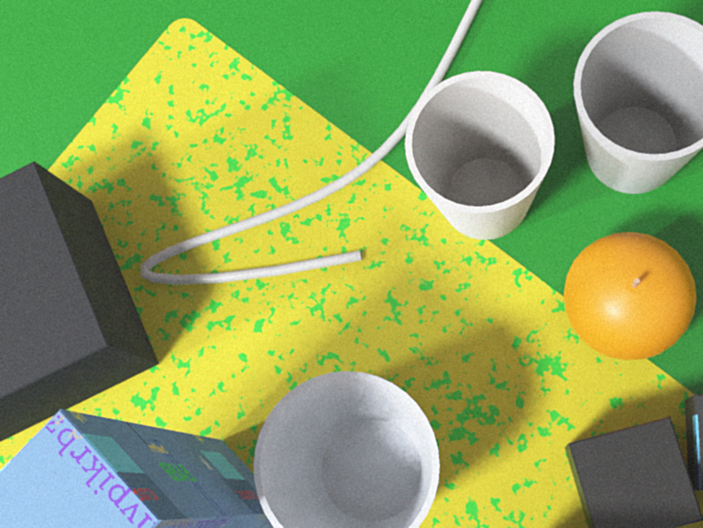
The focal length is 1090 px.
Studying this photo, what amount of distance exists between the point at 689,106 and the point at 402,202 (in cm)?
16.3

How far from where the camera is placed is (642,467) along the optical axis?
522mm

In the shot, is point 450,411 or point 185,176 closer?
point 450,411

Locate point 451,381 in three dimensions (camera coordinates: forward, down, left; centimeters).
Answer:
(59.5, 6.4, -5.4)

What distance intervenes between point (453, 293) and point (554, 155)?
9.6 cm

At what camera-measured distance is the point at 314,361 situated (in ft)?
1.998

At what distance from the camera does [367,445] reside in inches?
23.25

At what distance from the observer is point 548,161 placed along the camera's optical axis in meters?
0.510

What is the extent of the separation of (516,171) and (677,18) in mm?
128

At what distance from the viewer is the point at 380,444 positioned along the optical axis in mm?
590

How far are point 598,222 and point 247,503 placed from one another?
245 millimetres

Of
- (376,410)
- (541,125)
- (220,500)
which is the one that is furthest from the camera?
(376,410)

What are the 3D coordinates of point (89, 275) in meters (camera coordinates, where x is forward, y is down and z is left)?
(0.569, 0.006, 0.137)

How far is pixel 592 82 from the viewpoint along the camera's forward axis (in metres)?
0.552

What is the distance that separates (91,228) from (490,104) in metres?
0.236

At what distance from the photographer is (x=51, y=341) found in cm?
54.9

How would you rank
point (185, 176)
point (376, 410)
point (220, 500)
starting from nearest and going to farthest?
1. point (220, 500)
2. point (376, 410)
3. point (185, 176)

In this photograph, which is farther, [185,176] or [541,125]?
[185,176]

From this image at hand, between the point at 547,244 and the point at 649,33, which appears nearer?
the point at 649,33

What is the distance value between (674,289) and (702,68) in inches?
4.30

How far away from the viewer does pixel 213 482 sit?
49.8cm

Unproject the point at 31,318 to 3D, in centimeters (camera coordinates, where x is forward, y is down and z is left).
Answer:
(55.3, 2.7, 16.2)

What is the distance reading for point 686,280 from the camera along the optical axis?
539 mm
